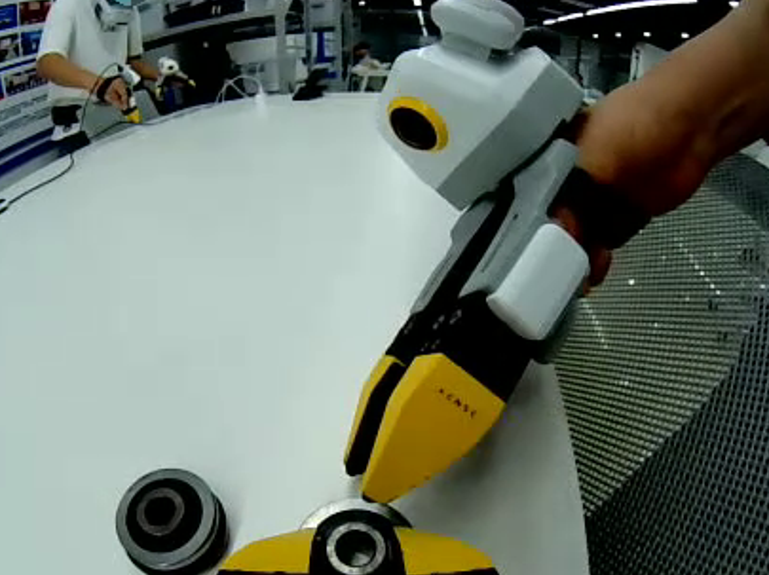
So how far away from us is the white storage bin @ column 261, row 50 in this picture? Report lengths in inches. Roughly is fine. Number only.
82
